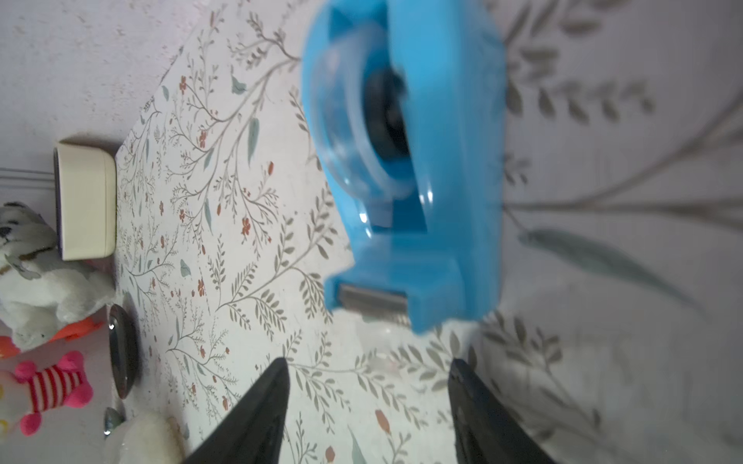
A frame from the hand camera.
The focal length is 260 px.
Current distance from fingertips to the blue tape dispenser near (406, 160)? It's 2.9 inches.
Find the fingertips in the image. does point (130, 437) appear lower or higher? Point (130, 437) is lower in the image.
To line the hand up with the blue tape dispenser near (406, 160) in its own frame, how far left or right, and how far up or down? Shift 0.4 inches to the right and 2.8 inches up.
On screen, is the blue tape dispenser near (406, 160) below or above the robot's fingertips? The blue tape dispenser near (406, 160) appears above the robot's fingertips in the photo.
